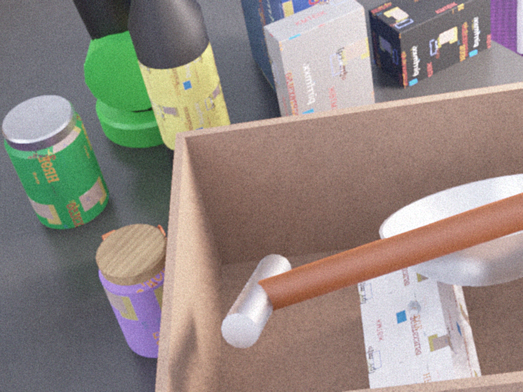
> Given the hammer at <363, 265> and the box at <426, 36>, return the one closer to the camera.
The hammer is closer.
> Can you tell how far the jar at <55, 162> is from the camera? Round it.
Its depth is about 38 in.
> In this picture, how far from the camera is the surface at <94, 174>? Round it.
Roughly 40 in from the viewpoint.
